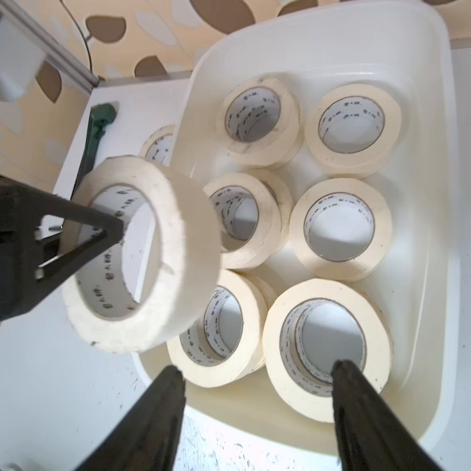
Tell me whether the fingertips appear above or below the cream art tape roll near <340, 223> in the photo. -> Below
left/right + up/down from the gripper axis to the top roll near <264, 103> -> Right 16 millimetres; up 71 millimetres
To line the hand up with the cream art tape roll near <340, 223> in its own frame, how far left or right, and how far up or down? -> Right 115 millimetres; down 58 millimetres
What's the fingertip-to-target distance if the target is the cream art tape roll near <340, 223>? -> Approximately 285 millimetres
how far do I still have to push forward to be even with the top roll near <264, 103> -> Approximately 360 millimetres
